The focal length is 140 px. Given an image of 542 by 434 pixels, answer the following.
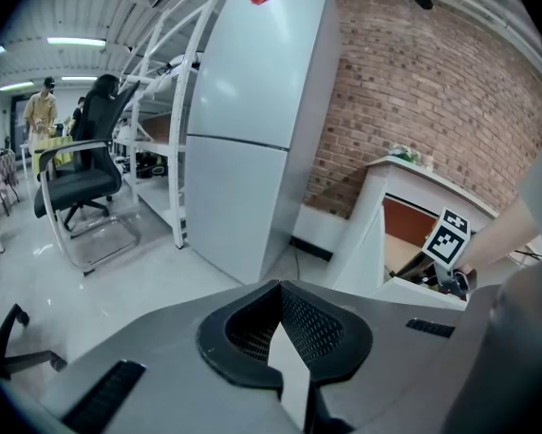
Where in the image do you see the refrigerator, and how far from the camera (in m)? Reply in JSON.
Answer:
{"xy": [253, 139], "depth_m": 0.423}

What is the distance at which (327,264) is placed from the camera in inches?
39.56

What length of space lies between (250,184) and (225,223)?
22.2cm

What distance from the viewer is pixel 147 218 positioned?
99.3 cm

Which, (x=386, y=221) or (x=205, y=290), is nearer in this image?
(x=386, y=221)

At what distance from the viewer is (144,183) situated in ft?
3.857

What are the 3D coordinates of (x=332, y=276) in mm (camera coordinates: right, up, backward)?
(295, -291, -634)

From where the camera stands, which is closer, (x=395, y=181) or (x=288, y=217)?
(x=395, y=181)

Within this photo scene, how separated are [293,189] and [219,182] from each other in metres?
0.313

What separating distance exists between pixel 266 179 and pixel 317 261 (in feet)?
2.637

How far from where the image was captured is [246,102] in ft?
1.285

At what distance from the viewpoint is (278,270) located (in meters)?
0.879

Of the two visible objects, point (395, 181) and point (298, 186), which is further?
point (298, 186)

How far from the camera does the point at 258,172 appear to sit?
1.488ft

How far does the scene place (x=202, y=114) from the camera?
48.1 centimetres

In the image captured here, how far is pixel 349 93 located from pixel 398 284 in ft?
3.448

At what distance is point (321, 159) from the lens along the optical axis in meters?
0.885

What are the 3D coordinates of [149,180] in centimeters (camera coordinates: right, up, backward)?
(-130.5, 37.4, -125.7)
